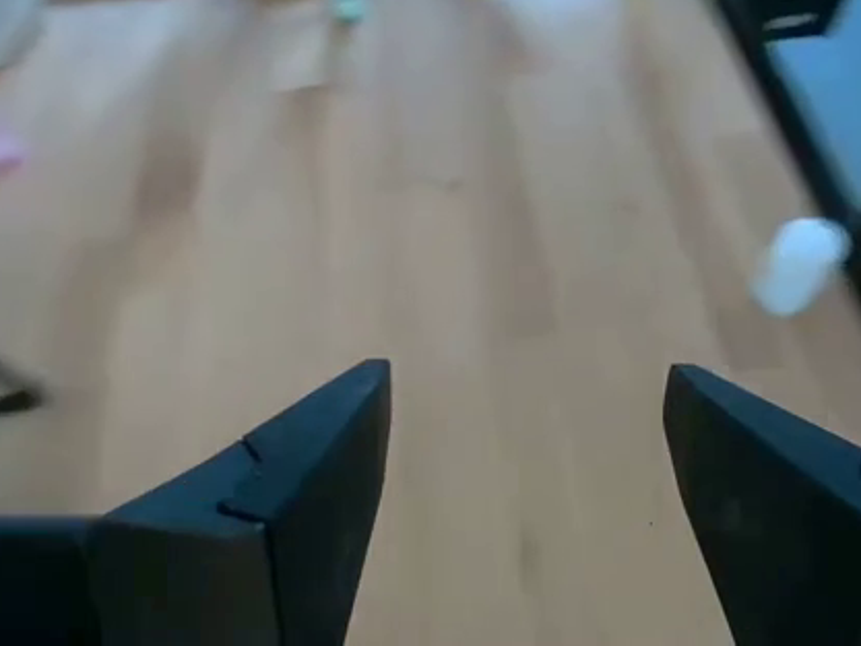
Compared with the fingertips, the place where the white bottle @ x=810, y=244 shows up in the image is higher.
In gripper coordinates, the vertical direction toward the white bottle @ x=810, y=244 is down.
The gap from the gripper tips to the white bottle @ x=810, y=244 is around 0.32 m.
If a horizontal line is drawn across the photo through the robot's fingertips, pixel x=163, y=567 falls below it.
